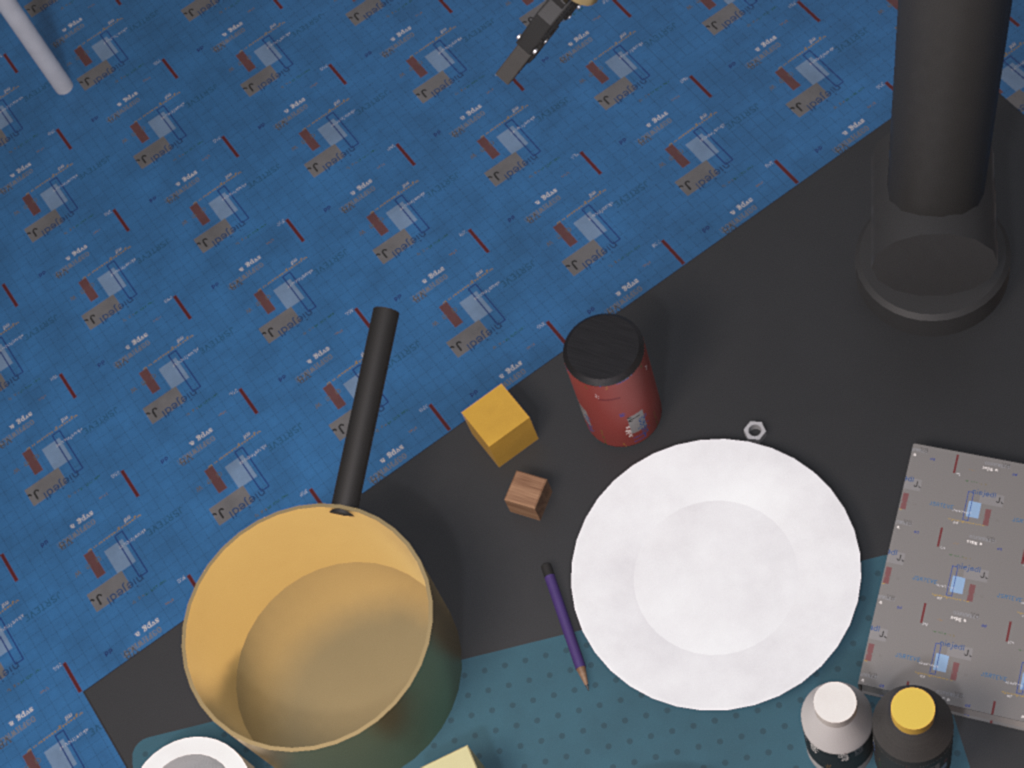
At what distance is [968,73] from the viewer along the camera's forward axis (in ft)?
4.013

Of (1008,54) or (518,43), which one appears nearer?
(518,43)

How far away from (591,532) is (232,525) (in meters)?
0.921

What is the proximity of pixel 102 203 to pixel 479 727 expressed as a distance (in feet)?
4.513

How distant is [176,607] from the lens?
2241 mm

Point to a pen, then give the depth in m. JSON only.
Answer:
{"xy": [565, 622], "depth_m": 1.439}

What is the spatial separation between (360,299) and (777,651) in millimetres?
1133

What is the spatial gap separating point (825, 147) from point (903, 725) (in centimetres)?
126.1

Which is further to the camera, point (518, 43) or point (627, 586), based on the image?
point (627, 586)

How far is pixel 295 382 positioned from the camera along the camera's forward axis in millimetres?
2358

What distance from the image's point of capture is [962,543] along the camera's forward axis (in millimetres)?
1390

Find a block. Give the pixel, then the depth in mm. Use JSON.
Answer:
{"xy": [500, 425], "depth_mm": 1496}

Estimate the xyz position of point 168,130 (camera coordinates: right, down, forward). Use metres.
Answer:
(-0.500, -0.369, 2.597)

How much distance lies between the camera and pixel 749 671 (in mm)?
1389

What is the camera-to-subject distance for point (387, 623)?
4.838 ft

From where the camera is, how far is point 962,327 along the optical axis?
148.9cm

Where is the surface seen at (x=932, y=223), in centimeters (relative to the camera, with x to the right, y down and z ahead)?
(32.6, -12.4, 138.1)

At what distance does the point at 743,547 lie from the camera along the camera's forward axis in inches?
56.85

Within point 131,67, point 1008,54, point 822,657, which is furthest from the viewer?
point 131,67
